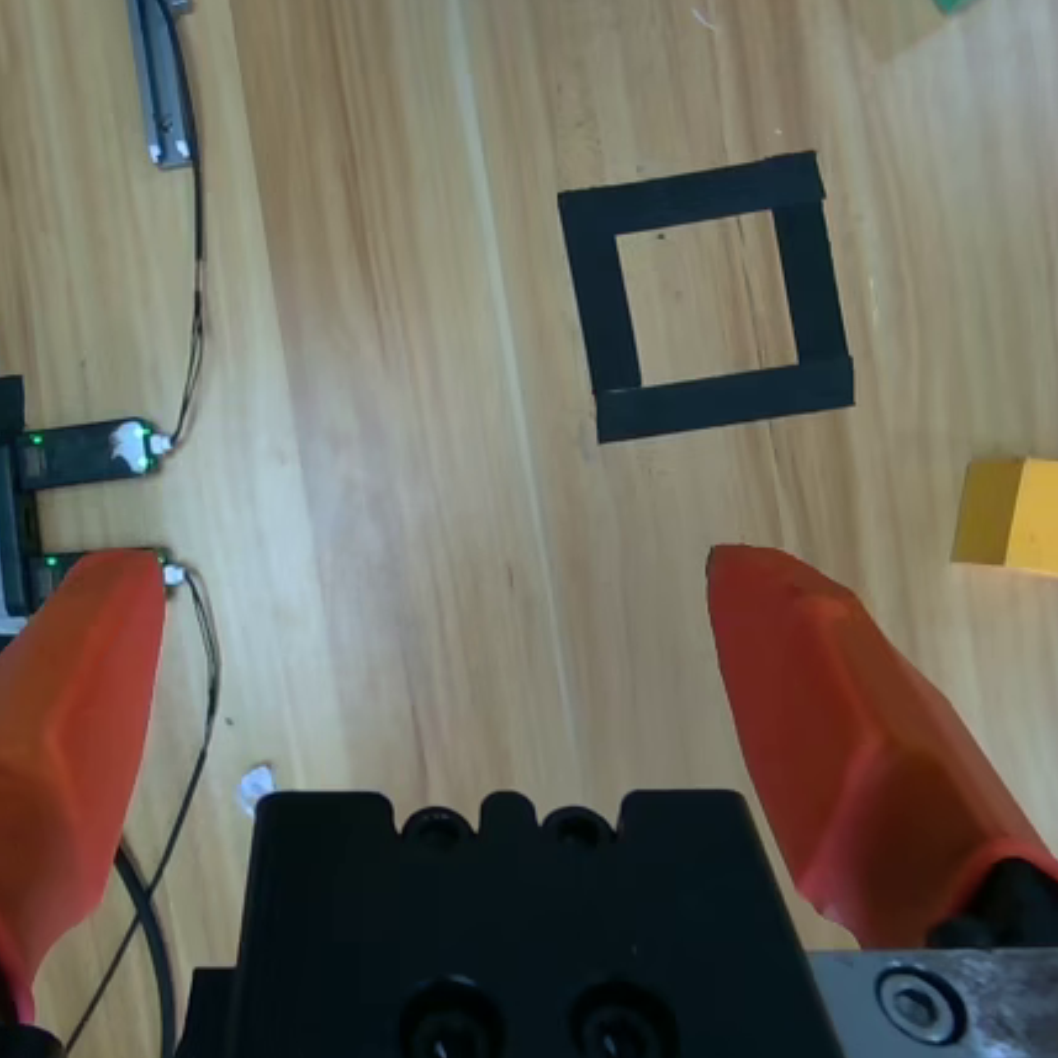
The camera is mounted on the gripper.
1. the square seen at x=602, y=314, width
The true width of the square seen at x=602, y=314 is 10.1 centimeters.
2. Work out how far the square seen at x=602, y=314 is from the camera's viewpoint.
The estimated depth of the square seen at x=602, y=314 from the camera is 38.6 centimeters.
